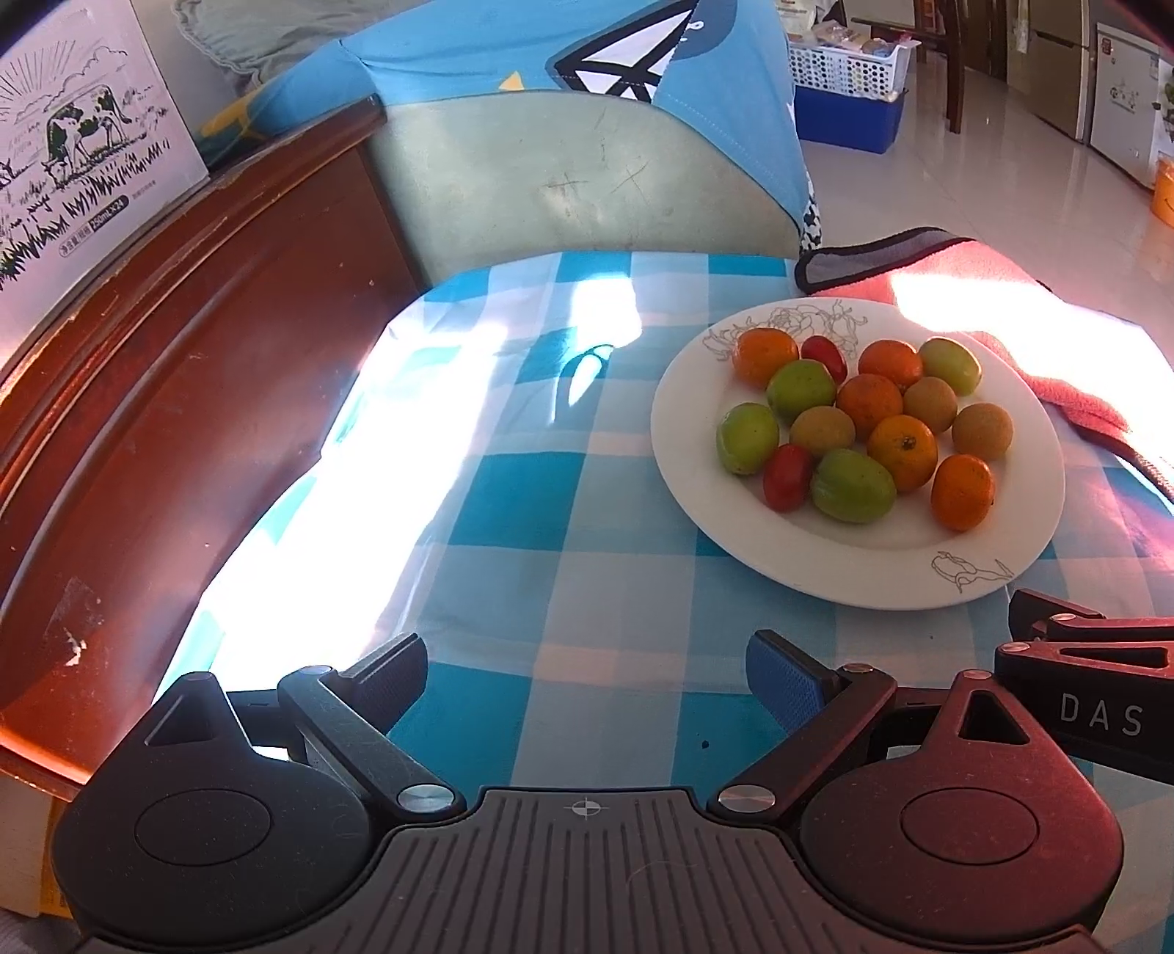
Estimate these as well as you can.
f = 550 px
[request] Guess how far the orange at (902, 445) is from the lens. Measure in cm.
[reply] Approximately 19cm.
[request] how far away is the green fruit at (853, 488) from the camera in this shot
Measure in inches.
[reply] It's about 8in away.
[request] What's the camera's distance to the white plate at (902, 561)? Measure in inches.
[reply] 7in or so.
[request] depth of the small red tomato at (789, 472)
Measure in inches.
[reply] 8in or so.
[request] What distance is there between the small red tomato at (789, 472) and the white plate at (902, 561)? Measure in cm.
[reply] The distance is about 6cm.
